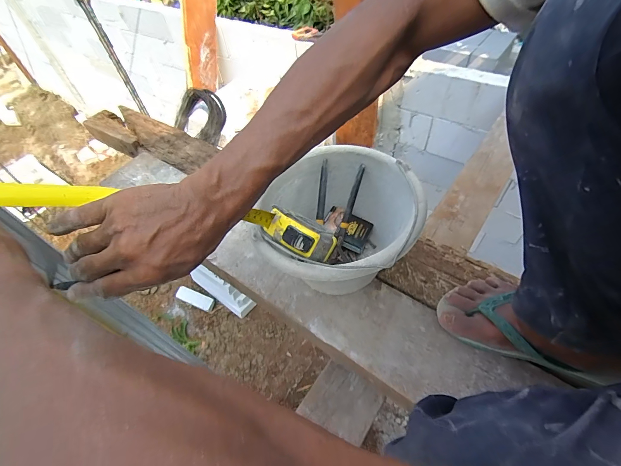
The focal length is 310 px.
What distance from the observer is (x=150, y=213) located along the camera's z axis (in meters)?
0.267

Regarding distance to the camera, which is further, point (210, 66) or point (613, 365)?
point (210, 66)

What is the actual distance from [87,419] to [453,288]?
527 millimetres

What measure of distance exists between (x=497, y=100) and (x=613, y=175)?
4.304 ft

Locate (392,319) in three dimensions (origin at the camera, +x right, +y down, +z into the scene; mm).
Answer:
(136, 143, 507)

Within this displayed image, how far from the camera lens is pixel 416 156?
1.708m

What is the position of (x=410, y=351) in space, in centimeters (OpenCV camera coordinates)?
(15.6, 18.4, 47.4)

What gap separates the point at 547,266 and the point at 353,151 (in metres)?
0.318

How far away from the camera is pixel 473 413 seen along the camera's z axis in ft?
0.480

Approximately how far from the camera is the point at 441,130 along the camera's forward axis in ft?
4.959

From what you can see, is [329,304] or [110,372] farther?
[329,304]

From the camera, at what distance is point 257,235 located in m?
0.424

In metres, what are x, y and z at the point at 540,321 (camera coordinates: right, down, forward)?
(0.286, 0.110, 0.379)

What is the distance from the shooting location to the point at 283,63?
179.7 cm

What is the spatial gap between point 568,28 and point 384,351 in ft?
1.394

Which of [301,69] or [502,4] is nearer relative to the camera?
[502,4]

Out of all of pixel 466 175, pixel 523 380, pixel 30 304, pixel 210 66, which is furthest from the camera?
pixel 210 66

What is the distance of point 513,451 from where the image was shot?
0.403 feet

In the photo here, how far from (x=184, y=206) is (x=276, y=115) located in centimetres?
11.7

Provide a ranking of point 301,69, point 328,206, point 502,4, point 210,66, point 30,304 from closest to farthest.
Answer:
point 30,304, point 502,4, point 301,69, point 328,206, point 210,66

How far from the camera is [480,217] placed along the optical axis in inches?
28.52

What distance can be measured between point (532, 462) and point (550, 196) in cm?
21.6

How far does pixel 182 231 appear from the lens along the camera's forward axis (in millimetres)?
272
